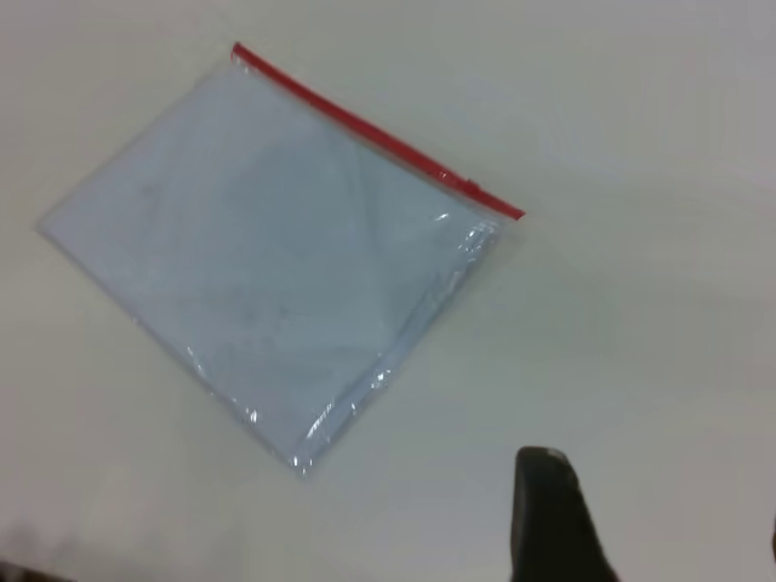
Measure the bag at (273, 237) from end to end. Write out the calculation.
Actual size ≈ 23.3 cm
Opposite edges: (170, 351), (375, 126)
Apparent size = √((375 − 170)² + (351 − 126)²) = 304 px
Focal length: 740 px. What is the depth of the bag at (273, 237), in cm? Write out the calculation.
Distance = focal length × actual size / apparent size = 740 × 23.3 / 304 = 56.7 cm
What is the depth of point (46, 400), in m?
0.530
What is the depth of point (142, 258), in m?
0.567
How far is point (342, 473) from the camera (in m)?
0.473
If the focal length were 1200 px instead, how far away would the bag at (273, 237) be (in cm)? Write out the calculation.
Distance = focal length × actual size / apparent size = 1200 × 23.3 / 304 = 92.0 cm
